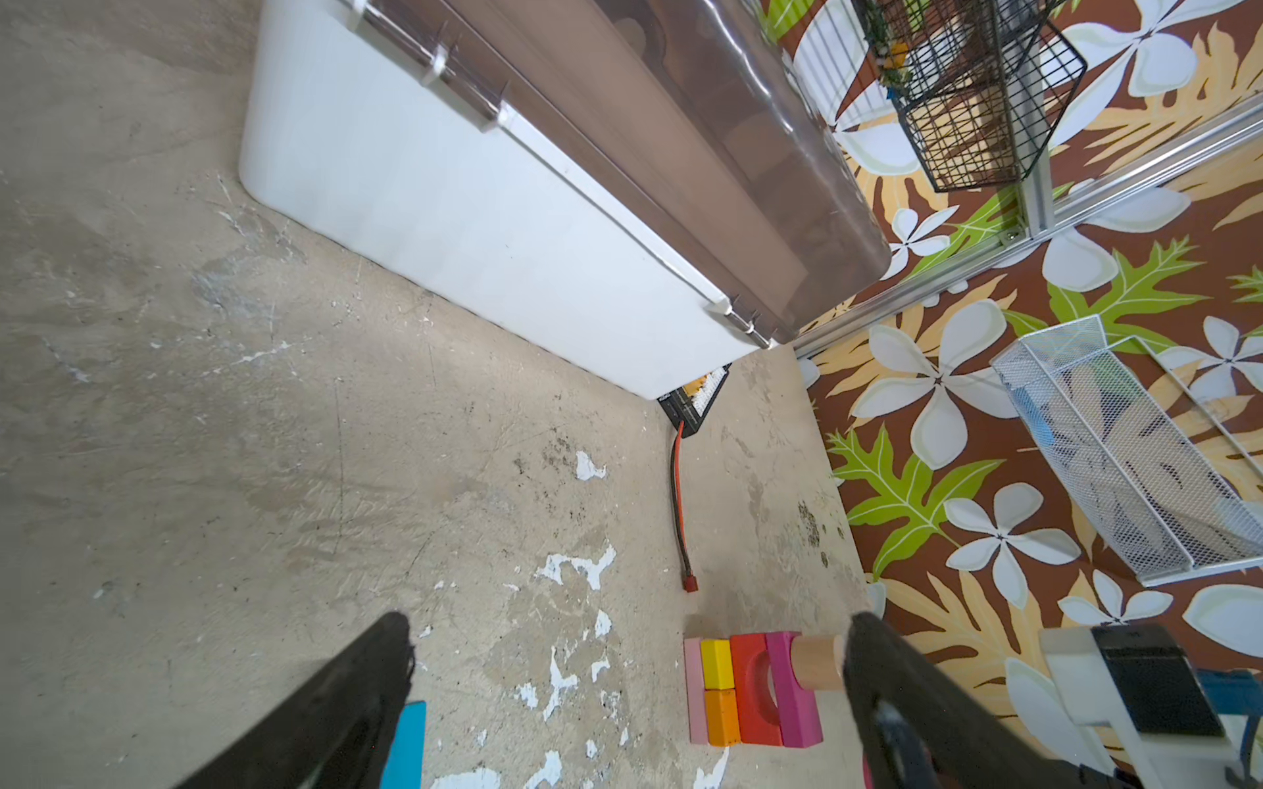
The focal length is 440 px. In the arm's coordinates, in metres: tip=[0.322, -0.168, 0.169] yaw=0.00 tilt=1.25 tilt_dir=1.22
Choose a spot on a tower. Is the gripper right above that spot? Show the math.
Tower: pixel (752, 689)
Where the gripper would land: (348, 697)
Gap right in the picture ≈ 0.239 m
Gap up in the picture ≈ 0.011 m
Picture right, in the arm's axes = (cos(yaw), sin(yaw)) = (cos(0.00), sin(0.00)) = (1.000, 0.000)
Picture up, in the arm's axes = (-sin(yaw), cos(yaw)) = (0.000, 1.000)
Move = gap right × picture right + gap up × picture up = 0.239 × (1.000, 0.000) + 0.011 × (0.000, 1.000) = (0.239, 0.011) m
New position = tip + move = (0.322, -0.168) + (0.239, 0.011) = (0.561, -0.157) m
Distance to move = √(0.239² + 0.011²) = 0.239 m
Lined up (within 0.02 m)? 0.239 ≥ 0.02, so no
